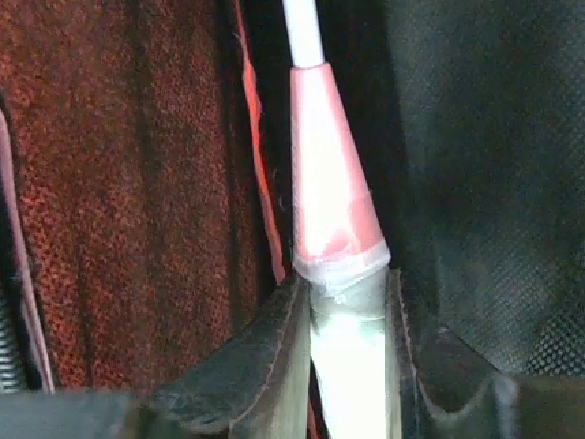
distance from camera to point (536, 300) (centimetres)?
12.7 cm
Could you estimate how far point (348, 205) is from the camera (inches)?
5.1 in
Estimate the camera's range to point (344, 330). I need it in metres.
0.135 m
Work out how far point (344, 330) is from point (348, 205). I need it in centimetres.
2.9 cm
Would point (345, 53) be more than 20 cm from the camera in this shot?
no
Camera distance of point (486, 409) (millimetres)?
38 mm
